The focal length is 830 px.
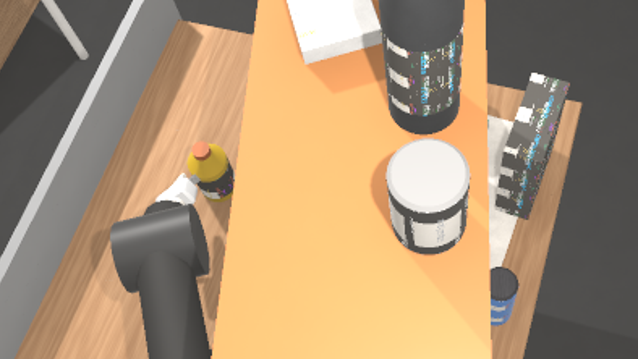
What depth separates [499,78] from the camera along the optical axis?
2.342 metres

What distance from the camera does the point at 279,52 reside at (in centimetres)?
94.2

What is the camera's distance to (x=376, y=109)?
35.13 inches

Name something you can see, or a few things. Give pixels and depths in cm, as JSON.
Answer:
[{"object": "bottle", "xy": [421, 18], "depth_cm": 70.0}, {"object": "can", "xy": [502, 295], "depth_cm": 119.7}, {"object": "box", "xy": [334, 20], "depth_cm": 92.0}]

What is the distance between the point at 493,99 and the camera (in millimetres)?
1500

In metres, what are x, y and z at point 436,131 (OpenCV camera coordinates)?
(0.124, -0.050, 0.868)

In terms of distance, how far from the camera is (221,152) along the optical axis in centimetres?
140.3

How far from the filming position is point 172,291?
3.664 ft

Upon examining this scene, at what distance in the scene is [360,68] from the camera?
91.8 cm

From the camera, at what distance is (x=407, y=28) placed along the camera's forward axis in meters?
0.711

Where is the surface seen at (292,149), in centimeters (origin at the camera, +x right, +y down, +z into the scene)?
(-2.8, -3.2, 88.3)
